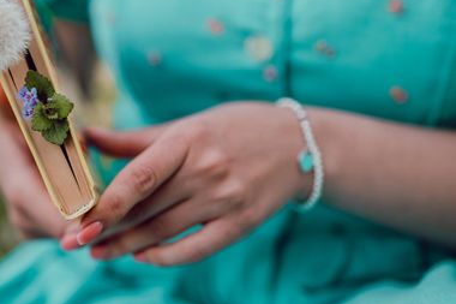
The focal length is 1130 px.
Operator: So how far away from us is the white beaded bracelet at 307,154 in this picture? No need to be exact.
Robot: 0.67 m
